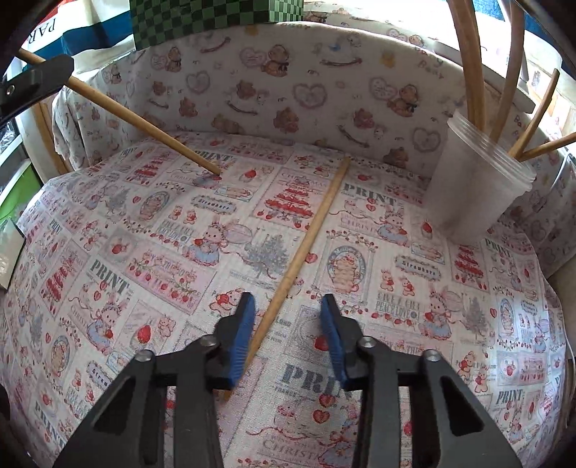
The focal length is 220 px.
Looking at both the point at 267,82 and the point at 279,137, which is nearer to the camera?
the point at 267,82

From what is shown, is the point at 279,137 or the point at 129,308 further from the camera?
the point at 279,137

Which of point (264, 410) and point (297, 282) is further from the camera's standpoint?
point (297, 282)

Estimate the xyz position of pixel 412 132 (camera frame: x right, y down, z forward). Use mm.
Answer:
(131, -116, 185)

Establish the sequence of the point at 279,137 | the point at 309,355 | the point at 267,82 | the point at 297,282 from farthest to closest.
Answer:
1. the point at 279,137
2. the point at 267,82
3. the point at 297,282
4. the point at 309,355

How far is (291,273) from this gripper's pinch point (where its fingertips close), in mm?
22

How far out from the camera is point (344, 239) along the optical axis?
164 millimetres

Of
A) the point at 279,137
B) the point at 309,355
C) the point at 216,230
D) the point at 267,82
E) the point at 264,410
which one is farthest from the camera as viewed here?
the point at 279,137

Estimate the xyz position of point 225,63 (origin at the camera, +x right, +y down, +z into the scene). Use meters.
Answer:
(-0.067, -0.193, 0.172)

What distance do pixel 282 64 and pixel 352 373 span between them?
24.6 centimetres

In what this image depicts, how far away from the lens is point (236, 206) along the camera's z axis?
7.04 inches

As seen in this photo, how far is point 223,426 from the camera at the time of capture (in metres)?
0.085

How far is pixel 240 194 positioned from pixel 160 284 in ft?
0.333

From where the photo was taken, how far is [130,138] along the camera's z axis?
26.8 cm

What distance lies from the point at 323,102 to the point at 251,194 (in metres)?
0.123

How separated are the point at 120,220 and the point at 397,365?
23.4 centimetres

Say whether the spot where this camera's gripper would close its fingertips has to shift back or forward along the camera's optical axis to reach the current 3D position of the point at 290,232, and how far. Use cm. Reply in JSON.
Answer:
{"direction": "forward", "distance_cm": 3.6}

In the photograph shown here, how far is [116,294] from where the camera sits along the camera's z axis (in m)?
0.124

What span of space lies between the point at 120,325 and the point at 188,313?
0.056 m

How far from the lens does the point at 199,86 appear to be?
7.88 inches

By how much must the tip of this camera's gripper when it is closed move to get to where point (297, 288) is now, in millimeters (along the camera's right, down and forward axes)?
(5, -7, 10)

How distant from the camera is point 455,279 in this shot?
0.475ft

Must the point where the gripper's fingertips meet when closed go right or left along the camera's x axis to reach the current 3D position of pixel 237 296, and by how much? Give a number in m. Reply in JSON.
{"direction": "left", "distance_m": 0.033}

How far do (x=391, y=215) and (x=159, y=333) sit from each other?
0.204 m

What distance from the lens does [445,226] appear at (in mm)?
168

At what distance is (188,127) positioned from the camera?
0.842 ft

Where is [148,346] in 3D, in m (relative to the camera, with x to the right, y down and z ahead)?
(-0.087, 0.065, 0.107)
